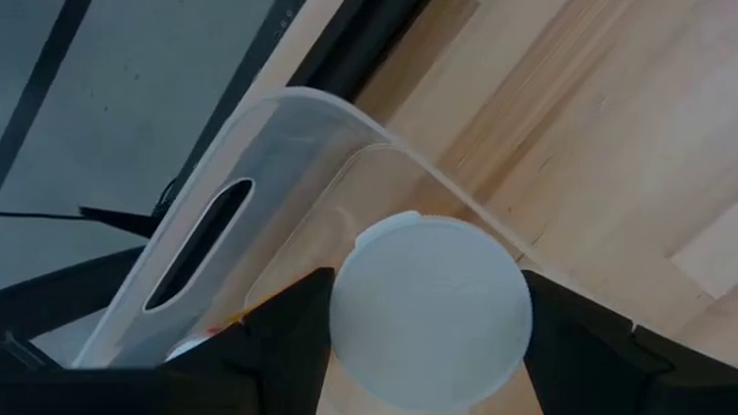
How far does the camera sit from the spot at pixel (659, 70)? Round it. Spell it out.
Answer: Six inches
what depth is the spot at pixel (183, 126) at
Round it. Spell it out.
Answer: Forty-five inches
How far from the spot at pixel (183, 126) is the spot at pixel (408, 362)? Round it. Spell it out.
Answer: Forty-seven inches
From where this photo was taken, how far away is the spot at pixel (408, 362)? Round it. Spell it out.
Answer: Four inches
